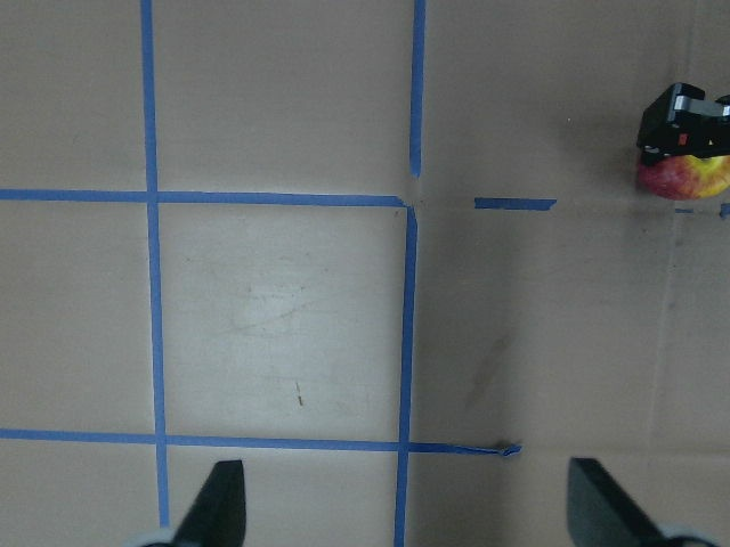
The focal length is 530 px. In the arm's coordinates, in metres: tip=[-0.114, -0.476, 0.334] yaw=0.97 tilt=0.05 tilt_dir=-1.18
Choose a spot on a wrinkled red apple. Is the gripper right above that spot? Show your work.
Wrinkled red apple: pixel (680, 177)
Going straight down, the gripper lands at: (390, 284)
Gap right in the picture ≈ 0.230 m
Gap up in the picture ≈ 0.094 m
Picture right, in the arm's axes = (cos(yaw), sin(yaw)) = (cos(0.97), sin(0.97)) = (0.565, 0.825)
Picture up, in the arm's axes = (-sin(yaw), cos(yaw)) = (-0.825, 0.565)
Move = gap right × picture right + gap up × picture up = 0.230 × (0.565, 0.825) + 0.094 × (-0.825, 0.565) = (0.052, 0.243) m
Goal = tip + move = (-0.114, -0.476) + (0.052, 0.243) = (-0.062, -0.233) m
Distance to move = √(0.052² + 0.243²) = 0.249 m
Lined up (within 0.02 m)? 0.249 ≥ 0.02, so no
